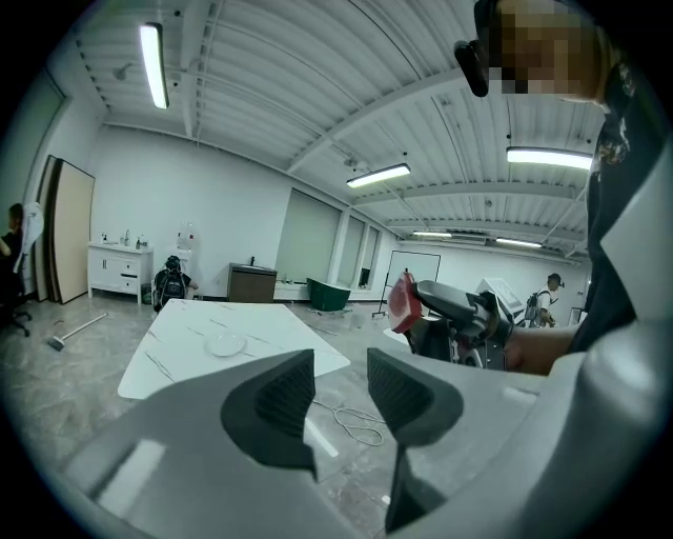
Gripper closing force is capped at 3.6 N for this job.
Operator: How far away from the viewer does the surface at column 476, row 215 sit (meters)?
Robot: 3.00 m
Operator: How much farther off is the surface at column 259, row 145 than the plate near column 226, row 343 (meters)?
Robot: 1.83 m
Operator: Please tell me the depth of the surface at column 450, row 176 as seen from the camera. Use meters.
Robot: 2.17 m
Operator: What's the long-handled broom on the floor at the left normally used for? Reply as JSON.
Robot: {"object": "broom", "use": "sweeping floors"}
Operator: What distance is the point near column 402, row 303 from the camera at (meters)?
Robot: 0.19 m
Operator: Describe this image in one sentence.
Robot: A fisheye view past a gripper's dark jaws shows a bright white room with a marble-look table, a few people in the background, and someone close on the right holding a device with something red at its tip.
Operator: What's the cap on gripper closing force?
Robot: The closing force is capped at 3.6 N.
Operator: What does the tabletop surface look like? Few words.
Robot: White with dark marble-like veins
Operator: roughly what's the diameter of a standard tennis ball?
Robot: About 6.7 cm
